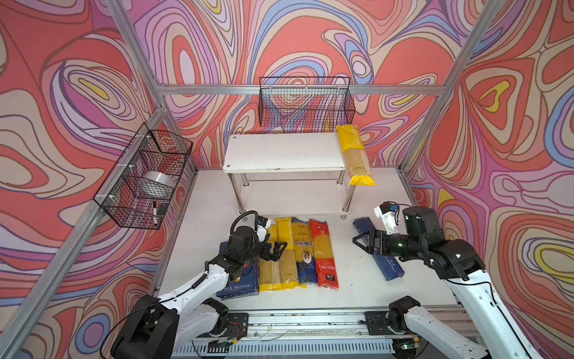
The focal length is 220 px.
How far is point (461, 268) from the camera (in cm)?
43.2
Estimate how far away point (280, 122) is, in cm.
107.2
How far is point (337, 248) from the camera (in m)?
0.93
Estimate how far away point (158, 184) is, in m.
0.71
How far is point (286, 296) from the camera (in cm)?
81.8
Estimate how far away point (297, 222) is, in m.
0.98
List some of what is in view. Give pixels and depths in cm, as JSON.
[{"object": "white two-tier shelf", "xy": [314, 152], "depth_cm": 80.2}, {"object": "silver tape roll", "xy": [156, 179], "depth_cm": 74.8}, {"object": "blue Ankara spaghetti bag", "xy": [305, 244], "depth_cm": 91.3}, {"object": "blue Barilla rigatoni box", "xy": [247, 283], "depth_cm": 77.3}]
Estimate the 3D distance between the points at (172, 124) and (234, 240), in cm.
69.8
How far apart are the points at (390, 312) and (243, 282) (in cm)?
49.0
